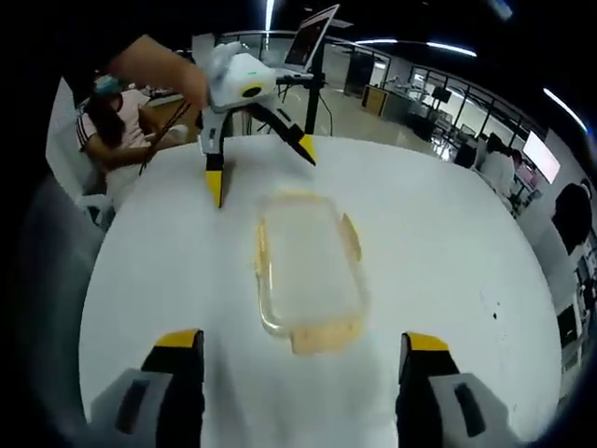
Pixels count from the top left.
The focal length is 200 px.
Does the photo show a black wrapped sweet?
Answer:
No
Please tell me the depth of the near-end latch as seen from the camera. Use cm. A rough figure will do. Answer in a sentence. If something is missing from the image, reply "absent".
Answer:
From where the picture was taken, the near-end latch is about 16 centimetres away.
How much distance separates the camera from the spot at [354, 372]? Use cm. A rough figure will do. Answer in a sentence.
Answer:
By my estimate, the spot at [354, 372] is 14 centimetres from the camera.
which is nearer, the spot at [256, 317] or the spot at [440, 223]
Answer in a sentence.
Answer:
Comparing how far the spot at [256, 317] and the spot at [440, 223] are from the camera, the nearer is the spot at [256, 317].
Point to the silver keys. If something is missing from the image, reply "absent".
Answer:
absent
